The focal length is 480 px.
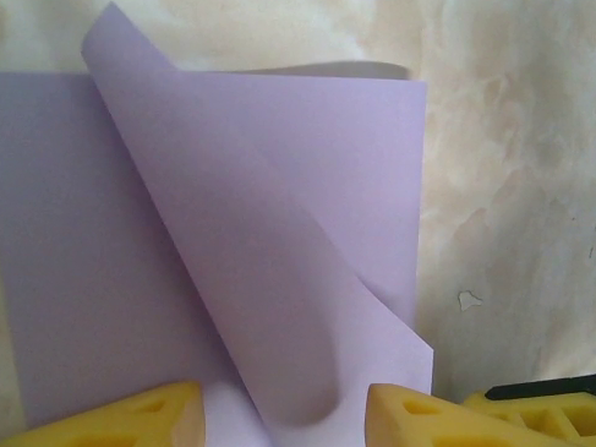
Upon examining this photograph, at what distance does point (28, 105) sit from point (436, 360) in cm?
13.3

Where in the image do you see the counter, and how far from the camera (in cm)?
(545, 116), 18.1 cm

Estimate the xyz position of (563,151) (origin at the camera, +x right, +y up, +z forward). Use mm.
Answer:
(107, 29, 197)

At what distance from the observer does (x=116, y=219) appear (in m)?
0.079

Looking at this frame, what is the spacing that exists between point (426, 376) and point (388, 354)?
2.3cm

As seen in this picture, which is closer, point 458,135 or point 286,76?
point 286,76

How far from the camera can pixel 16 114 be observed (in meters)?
0.067

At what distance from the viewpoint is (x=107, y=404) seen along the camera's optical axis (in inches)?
3.09

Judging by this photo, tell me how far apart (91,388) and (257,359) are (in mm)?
35

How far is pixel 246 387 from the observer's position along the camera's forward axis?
4.01 inches

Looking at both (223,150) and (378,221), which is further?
(378,221)

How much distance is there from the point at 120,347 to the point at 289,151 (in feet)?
0.165

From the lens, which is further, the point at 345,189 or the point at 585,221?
the point at 585,221

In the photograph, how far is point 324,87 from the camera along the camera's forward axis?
0.343 feet

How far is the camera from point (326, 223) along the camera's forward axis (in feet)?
0.364

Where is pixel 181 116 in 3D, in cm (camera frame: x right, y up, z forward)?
(-2.0, 1.8, 8.3)

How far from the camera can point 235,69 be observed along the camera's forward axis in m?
0.090

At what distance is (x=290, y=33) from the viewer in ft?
0.320
